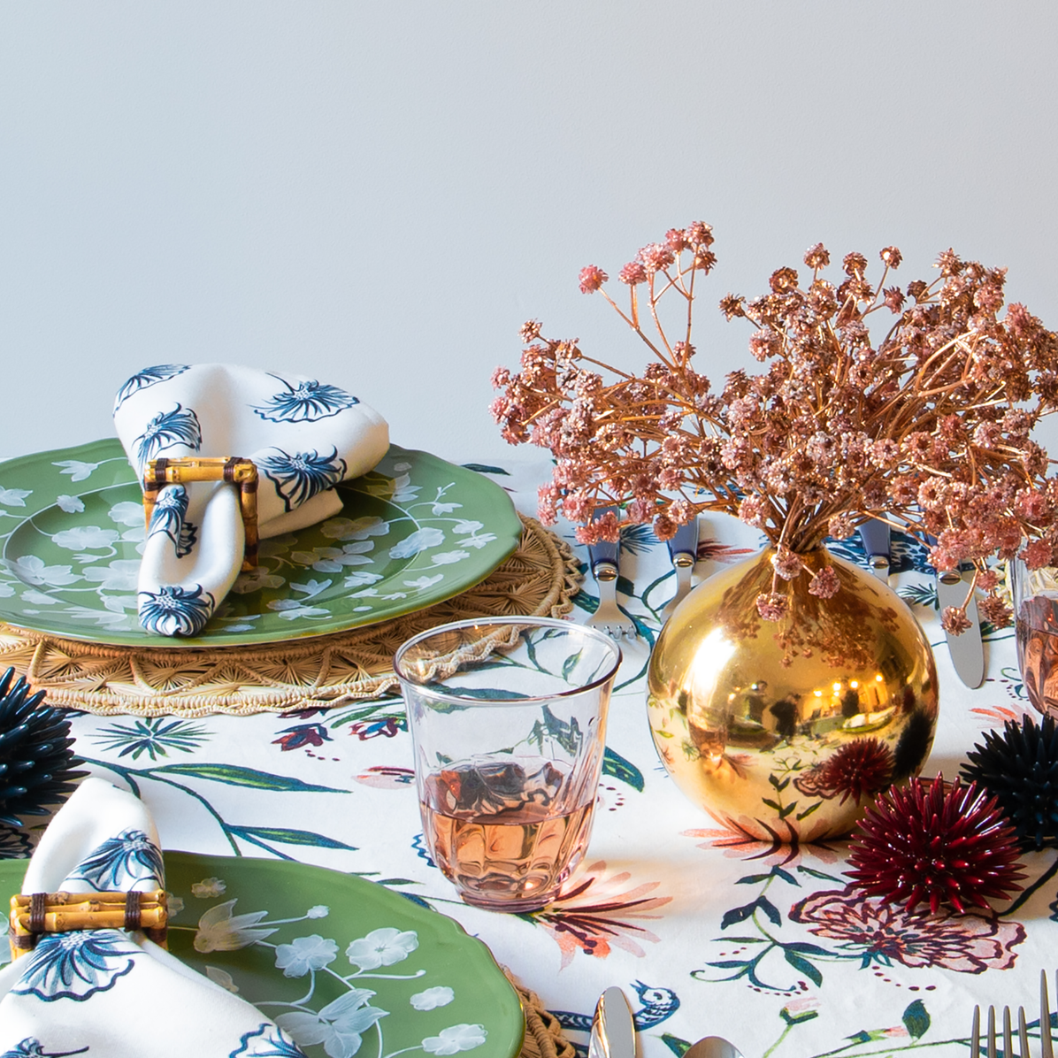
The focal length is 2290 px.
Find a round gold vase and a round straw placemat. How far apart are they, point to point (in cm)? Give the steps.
Round gold vase: at (792, 700), depth ≈ 104.2 cm
Round straw placemat: at (261, 665), depth ≈ 126.4 cm
Difference in the image plane ≈ 25.5 cm
Depth difference = 126.4 − 104.2 = 22.2 cm
Total distance = √(difference in the image plane² + depth difference²) = √(25.5² + 22.2²) = 33.8 cm
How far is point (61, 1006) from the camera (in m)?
0.878
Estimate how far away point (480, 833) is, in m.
1.028
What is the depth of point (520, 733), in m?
1.030
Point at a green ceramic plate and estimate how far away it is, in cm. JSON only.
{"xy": [294, 589], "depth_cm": 134.2}
